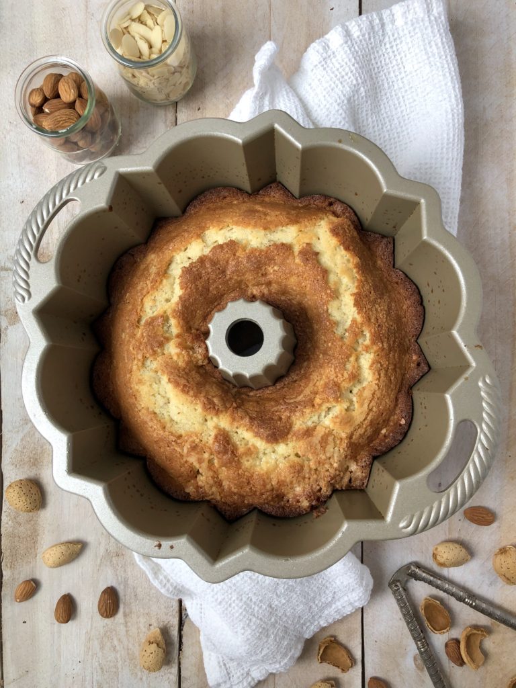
Q1. hmm, the pan handle at pixel (478, 457) or the whole almond at pixel (61, 553), which one is actually larger
A1. the pan handle

Q2. How much does the glass jar at pixel (67, 110) measure along its longest side? No need to be exact.
A2. approximately 8 cm

Q3. Width of the glass jar at pixel (67, 110) greater than 3 cm?
A3. yes

Q4. Width across the bundt cake pan, please. No need to be exact.
A4. approximately 28 cm

